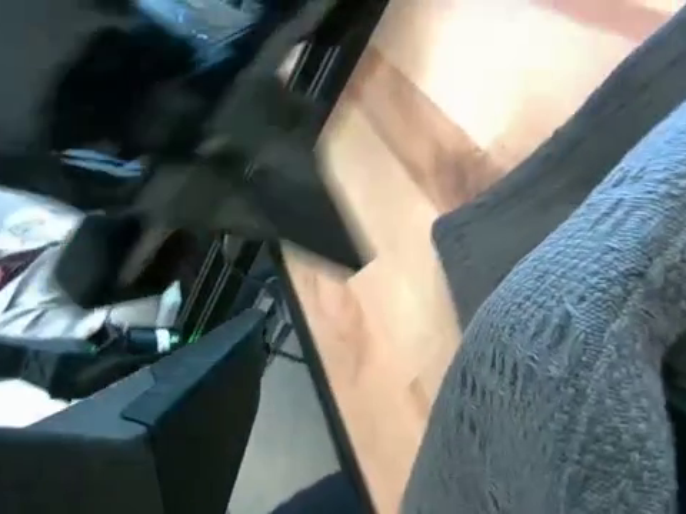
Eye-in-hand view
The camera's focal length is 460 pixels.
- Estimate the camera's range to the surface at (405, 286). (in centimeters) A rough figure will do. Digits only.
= 29
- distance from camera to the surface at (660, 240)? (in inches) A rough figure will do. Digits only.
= 3
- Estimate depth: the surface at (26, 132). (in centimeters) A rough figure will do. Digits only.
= 14
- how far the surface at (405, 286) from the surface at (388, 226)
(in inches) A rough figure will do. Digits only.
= 2
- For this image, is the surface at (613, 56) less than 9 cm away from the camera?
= no
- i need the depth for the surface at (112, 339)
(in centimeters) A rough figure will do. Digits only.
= 53
